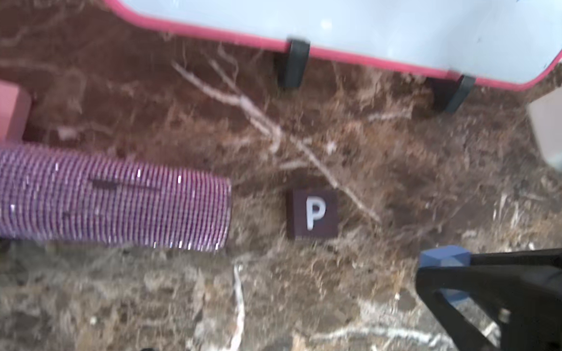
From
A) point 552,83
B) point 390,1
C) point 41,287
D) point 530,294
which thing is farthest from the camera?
point 552,83

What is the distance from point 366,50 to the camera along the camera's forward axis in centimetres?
21.8

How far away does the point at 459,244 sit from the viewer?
244mm

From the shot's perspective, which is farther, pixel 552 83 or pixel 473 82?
pixel 552 83

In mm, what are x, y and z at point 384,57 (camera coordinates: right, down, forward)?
(74, -78, 223)

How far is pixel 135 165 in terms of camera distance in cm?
16.3

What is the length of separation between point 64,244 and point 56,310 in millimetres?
29

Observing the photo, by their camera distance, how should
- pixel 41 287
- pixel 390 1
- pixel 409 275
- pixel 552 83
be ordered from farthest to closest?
pixel 552 83 > pixel 409 275 > pixel 390 1 > pixel 41 287

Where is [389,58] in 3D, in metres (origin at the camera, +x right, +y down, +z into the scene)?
(0.078, -0.078, 0.225)

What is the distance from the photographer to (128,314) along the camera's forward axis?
0.18m

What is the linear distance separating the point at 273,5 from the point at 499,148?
0.763 ft

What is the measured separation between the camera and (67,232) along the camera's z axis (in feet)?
0.49

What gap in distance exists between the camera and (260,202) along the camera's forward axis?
207mm

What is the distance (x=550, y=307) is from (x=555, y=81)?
33.0cm

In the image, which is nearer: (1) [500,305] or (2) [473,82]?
(1) [500,305]

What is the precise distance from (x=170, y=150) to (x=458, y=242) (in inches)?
8.65

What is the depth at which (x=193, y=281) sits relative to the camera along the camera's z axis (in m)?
0.19

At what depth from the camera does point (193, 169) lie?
199 mm

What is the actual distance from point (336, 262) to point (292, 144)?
0.08 metres

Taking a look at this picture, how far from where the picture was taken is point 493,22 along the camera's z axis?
0.727 ft

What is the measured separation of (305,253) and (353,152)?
0.252 feet

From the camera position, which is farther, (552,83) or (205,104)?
(552,83)

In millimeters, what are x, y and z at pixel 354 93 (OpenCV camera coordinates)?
(57, -58, 242)
